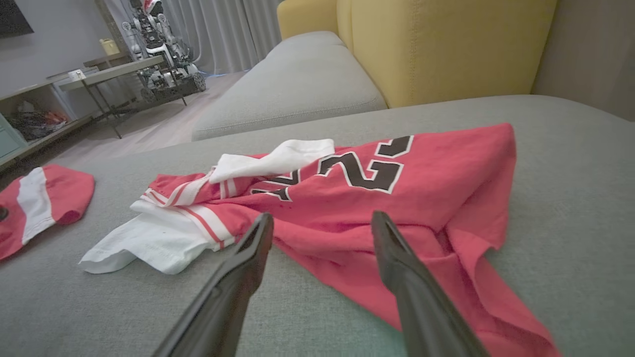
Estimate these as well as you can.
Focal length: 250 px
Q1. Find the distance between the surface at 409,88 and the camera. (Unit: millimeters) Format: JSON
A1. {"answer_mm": 564}

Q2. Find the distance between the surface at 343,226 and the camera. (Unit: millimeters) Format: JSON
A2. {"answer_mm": 196}

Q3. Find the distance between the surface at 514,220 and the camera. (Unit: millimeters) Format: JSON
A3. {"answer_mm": 203}

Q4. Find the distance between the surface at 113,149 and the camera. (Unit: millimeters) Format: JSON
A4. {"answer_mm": 1677}

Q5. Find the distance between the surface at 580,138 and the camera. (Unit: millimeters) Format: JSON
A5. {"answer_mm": 278}

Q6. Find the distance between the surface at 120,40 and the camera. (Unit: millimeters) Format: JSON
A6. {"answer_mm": 2593}

